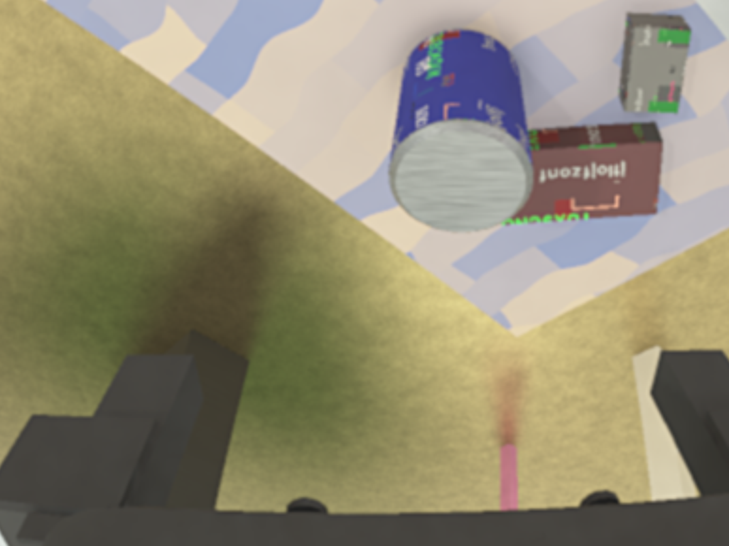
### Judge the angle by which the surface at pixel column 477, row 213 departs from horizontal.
Roughly 0°

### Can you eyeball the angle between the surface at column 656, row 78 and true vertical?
Roughly 90°

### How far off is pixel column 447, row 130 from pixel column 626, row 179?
Roughly 17.2 cm

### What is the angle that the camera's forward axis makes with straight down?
Roughly 48°

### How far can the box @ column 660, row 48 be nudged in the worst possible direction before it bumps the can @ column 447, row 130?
Roughly 6.5 cm

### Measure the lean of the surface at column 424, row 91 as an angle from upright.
Roughly 0°

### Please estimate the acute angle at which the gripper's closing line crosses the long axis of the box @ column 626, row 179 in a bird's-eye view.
Roughly 12°

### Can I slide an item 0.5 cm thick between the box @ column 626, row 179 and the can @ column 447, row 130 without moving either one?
Yes

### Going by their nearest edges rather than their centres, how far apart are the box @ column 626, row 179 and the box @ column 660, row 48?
Roughly 2.0 cm

